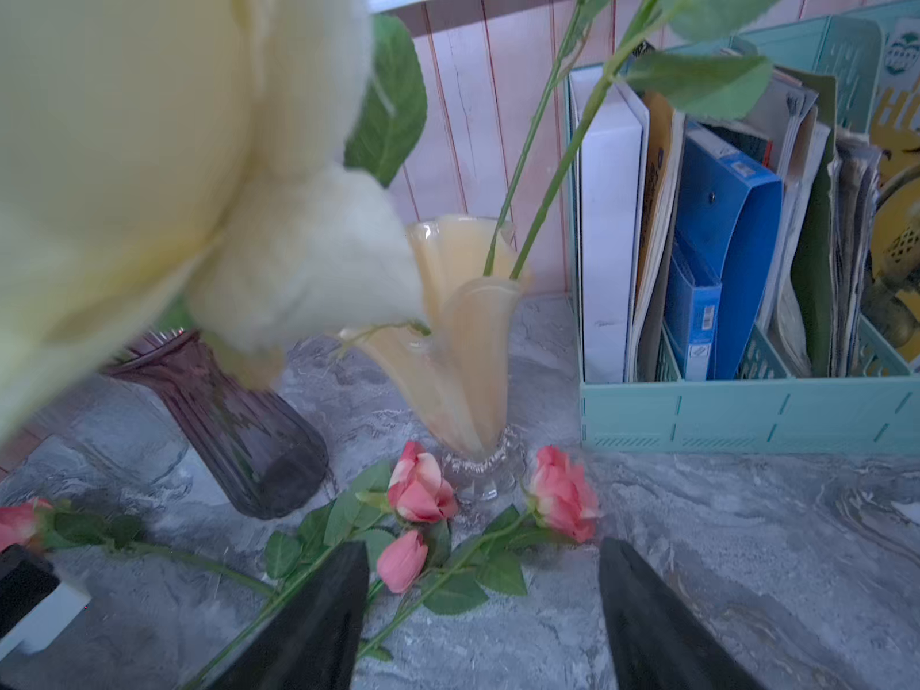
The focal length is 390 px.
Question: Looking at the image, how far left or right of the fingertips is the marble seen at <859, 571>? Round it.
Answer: 28 cm right

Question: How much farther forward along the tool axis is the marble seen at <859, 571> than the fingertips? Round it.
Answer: around 13 cm

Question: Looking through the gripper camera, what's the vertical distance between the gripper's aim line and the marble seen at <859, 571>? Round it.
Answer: 19 cm down

